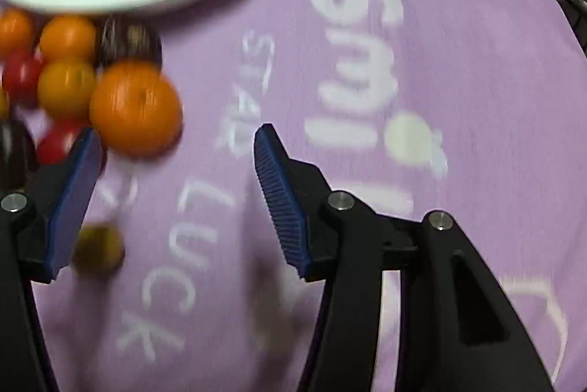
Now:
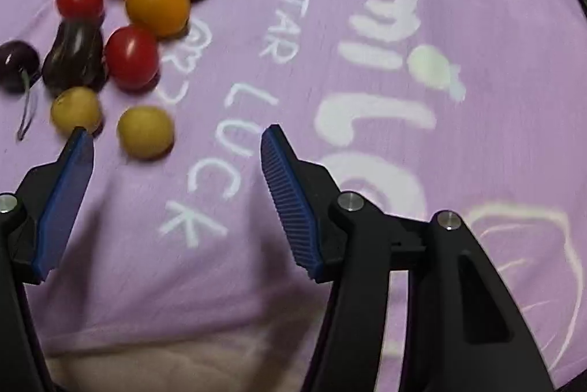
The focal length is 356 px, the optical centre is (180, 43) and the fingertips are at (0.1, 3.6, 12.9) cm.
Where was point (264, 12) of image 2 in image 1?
[219, 89]
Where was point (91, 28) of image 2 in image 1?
[20, 130]
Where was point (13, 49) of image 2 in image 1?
out of view
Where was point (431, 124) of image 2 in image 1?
[408, 209]
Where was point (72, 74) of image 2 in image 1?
[10, 176]
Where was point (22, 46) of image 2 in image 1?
out of view
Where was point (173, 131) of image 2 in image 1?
[123, 242]
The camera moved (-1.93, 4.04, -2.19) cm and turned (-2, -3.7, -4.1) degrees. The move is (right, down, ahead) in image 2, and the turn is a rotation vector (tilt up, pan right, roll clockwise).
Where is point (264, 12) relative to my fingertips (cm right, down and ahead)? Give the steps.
Match in image 1: (219, 89)
Lens distortion: small
Without the rotation = (219, 89) rotated by (2, 3.7, 4.1) degrees = (239, 80)
Parallax in y = 80 - 12 = 68 px
Pixels from centre = 80 - 43 = 37 px
Depth = (focal length × move down - pixels from centre × move ahead) / parallax = (356 × 4.04 - 37 × (-2.19)) / 68 = (1438.24 - (-81.03)) / 68 = 1519.27 / 68 = 22.3 cm
Right of the camera = (x - centre x) × depth / focal length = (264 - 180) × 22.3 / 356 = 5.3 cm
Down from the camera = (y - centre y) × depth / focal length = (12 - 43) × 22.3 / 356 = -1.9 cm
From the fingertips = (right, down, depth) - fingertips = (5.3, -1.9, 22.3) - (0.1, 3.6, 12.9) = (5.2, -5.5, 9.4) cm
Would closing now pinch that exact spot? no
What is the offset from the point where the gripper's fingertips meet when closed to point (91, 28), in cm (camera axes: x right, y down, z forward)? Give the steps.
Match in image 1: (20, 130)
Lens distortion: too large to triangulate
Depth by eye ≈ 18.2 cm
Right of the camera = (x - centre x) × depth / focal length = (91 - 180) × 18.2 / 356 = -4.5 cm
Down from the camera = (y - centre y) × depth / focal length = (28 - 43) × 18.2 / 356 = -0.8 cm
From the fingertips = (right, down, depth) - fingertips = (-4.5, -0.8, 18.2) - (0.1, 3.6, 12.9) = (-4.6, -4.4, 5.3) cm
Would closing now pinch that exact spot? no
